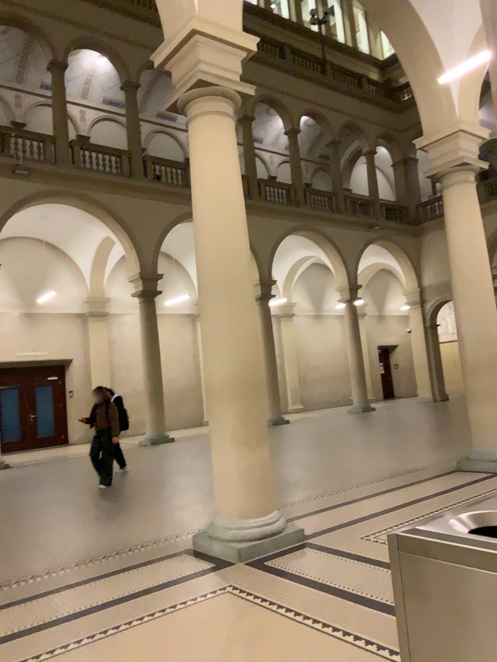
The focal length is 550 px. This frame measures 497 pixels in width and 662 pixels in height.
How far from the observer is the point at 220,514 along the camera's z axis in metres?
4.93

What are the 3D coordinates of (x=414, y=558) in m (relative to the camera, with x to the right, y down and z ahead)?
(0.42, 0.60, 1.40)

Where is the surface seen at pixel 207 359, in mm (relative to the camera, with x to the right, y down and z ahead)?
(-357, 316, 4887)

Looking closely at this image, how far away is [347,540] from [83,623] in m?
2.19

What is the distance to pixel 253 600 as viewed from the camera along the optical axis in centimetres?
361

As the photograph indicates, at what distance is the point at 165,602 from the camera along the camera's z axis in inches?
145

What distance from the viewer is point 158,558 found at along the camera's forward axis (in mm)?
4543

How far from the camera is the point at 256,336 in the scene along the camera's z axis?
492 centimetres

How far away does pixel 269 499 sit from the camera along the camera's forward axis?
16.0 feet

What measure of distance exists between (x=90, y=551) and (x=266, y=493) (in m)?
1.60

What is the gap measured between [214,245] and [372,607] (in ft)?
10.1

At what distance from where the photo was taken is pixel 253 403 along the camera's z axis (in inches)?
189

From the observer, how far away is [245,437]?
477 cm

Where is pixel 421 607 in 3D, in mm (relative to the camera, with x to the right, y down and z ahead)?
(437, 711, 1381)

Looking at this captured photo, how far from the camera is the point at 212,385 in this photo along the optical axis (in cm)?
486
